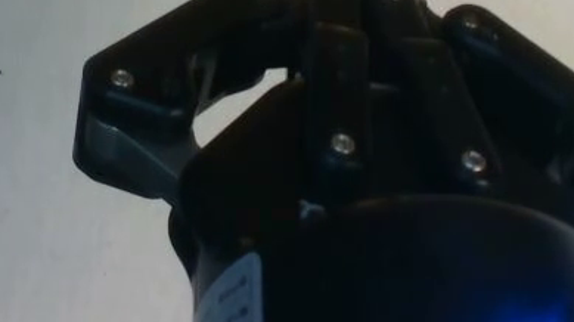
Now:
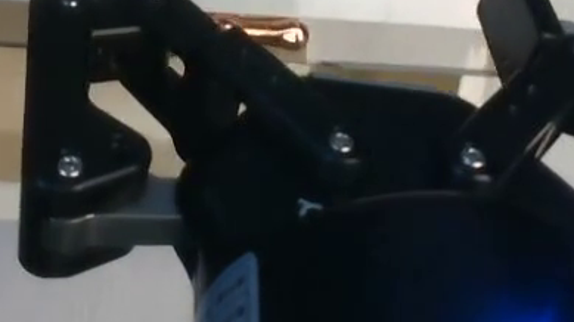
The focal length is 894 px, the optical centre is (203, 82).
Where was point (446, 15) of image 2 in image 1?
out of view
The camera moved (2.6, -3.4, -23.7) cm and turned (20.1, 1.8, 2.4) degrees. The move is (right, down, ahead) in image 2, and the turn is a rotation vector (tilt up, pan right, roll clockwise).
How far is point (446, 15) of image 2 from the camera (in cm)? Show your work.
In image 1: out of view, so can't triangulate
Depth by eye: about 38.2 cm
